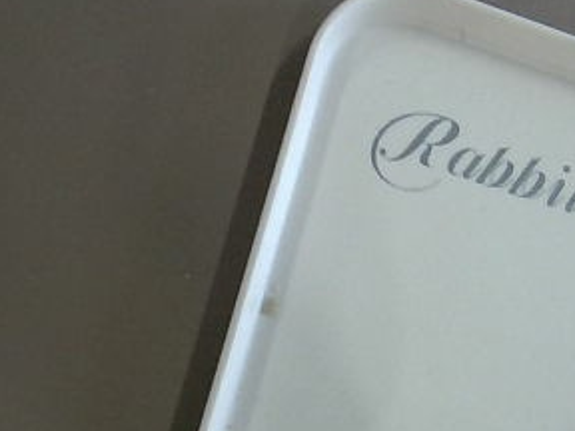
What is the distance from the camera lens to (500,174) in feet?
0.989

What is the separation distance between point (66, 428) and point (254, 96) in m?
0.114

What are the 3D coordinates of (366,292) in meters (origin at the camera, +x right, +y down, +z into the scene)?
(0.024, 0.024, 0.286)

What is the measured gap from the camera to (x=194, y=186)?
0.922 feet

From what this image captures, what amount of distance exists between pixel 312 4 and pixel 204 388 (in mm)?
125

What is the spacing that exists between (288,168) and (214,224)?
0.028 meters

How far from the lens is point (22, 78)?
276mm

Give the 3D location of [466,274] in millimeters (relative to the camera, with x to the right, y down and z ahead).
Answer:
(56, 19, 293)

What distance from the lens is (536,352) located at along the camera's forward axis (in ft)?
0.965

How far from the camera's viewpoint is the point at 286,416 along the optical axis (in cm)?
27.4

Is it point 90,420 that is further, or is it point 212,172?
point 212,172

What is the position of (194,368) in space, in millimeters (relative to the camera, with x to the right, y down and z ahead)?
(-27, 45, 272)

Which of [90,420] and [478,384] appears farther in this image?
[478,384]

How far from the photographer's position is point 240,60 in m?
0.291

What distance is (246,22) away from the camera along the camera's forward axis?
0.293 meters

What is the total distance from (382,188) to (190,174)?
60 millimetres

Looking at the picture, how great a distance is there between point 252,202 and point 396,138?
5.1cm

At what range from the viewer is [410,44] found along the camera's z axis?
0.302 m

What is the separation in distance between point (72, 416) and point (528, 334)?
0.143 metres

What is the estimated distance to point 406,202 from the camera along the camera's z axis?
11.54 inches
